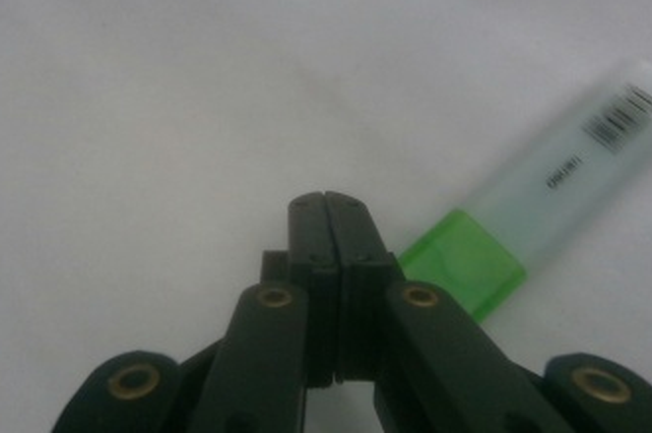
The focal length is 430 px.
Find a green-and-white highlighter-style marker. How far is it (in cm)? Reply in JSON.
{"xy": [625, 111], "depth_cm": 13.3}
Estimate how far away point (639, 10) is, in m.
0.15
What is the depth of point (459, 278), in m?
0.10
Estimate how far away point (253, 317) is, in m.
0.06
